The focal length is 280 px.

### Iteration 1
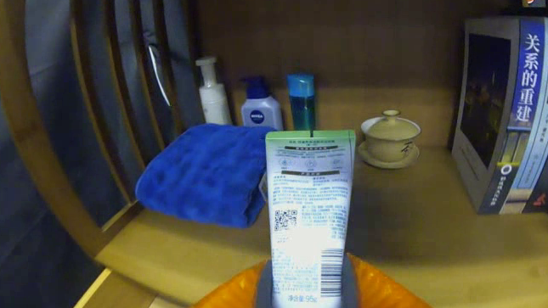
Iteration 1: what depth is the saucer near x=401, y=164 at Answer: ~412 mm

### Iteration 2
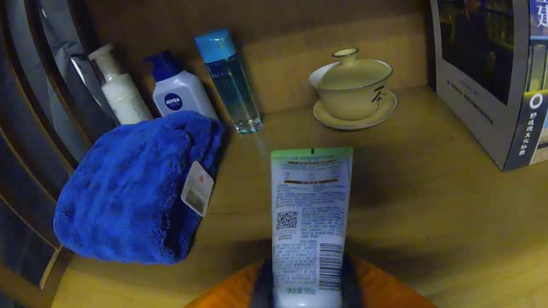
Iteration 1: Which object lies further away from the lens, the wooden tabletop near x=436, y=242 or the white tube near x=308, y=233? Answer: the wooden tabletop
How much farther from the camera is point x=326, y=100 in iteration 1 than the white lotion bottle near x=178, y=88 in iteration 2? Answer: 119 mm
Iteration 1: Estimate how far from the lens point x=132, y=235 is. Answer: ~353 mm
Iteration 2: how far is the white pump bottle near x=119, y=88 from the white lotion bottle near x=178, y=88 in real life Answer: ~101 mm
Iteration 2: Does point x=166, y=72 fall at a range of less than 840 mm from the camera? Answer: yes
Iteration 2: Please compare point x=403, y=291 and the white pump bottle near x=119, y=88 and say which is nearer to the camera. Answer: point x=403, y=291
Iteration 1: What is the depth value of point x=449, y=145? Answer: ~433 mm
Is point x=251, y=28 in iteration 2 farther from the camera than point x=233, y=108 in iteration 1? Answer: no
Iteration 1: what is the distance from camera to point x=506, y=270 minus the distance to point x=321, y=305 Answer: ~95 mm
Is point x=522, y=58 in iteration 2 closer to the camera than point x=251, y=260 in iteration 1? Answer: yes
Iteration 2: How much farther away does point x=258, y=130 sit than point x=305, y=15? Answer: ~87 mm
